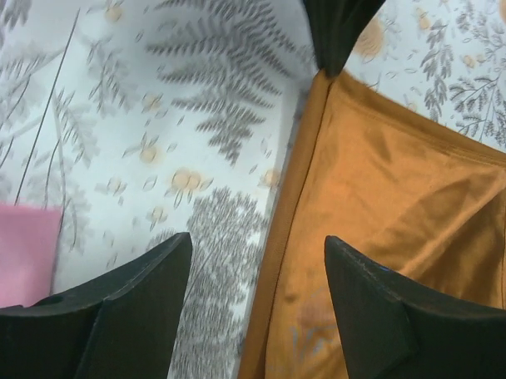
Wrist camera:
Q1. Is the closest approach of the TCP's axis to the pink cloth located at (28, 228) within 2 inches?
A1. no

